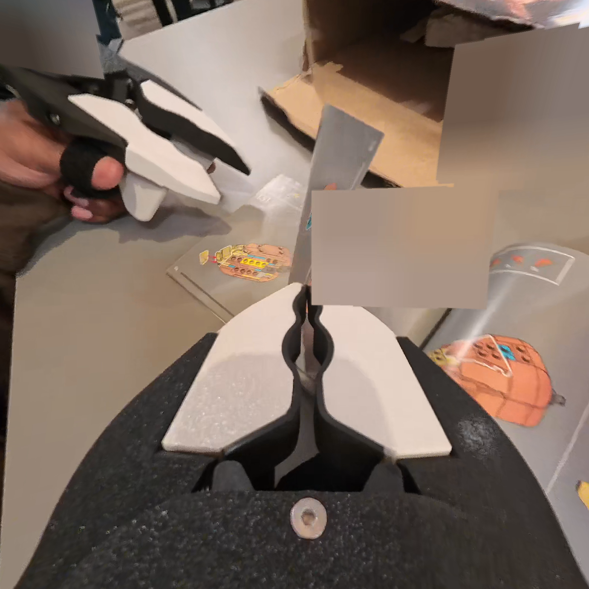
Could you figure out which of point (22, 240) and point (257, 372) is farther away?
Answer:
Point (22, 240).
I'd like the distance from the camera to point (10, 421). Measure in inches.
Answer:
7.9 inches.
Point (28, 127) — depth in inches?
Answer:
8.0 inches.
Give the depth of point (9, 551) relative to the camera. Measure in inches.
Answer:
6.3 inches.
